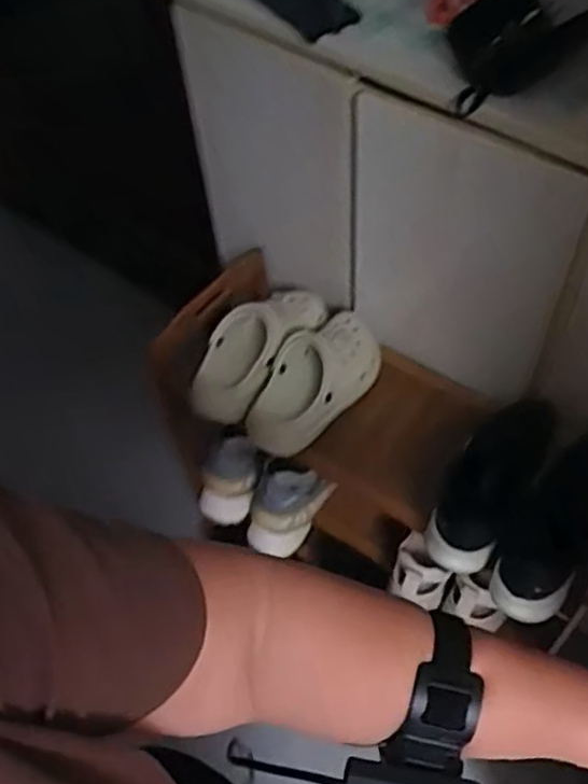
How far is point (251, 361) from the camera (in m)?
0.905
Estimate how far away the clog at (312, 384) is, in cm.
95.2
